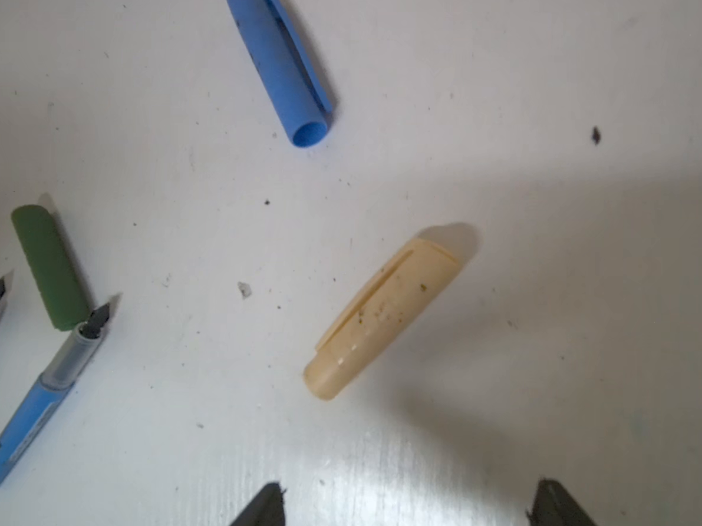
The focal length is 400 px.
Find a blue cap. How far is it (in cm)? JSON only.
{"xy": [276, 50], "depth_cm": 12.8}
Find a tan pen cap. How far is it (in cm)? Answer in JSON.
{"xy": [422, 268], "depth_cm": 11.2}
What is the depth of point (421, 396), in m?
0.122
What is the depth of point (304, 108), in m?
0.125
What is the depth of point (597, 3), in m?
0.108
